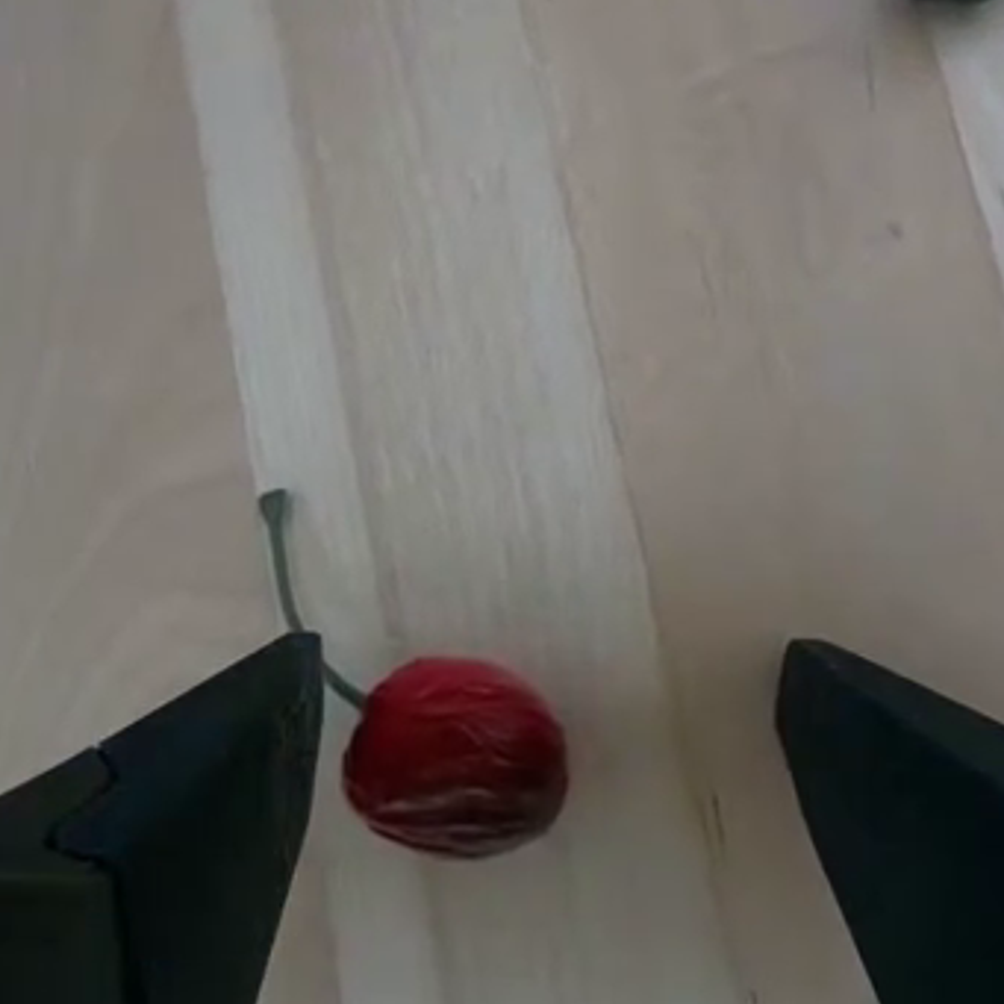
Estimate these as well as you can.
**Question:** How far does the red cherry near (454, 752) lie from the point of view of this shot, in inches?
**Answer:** 3.9 in

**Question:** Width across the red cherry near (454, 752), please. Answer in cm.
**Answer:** 2.4 cm

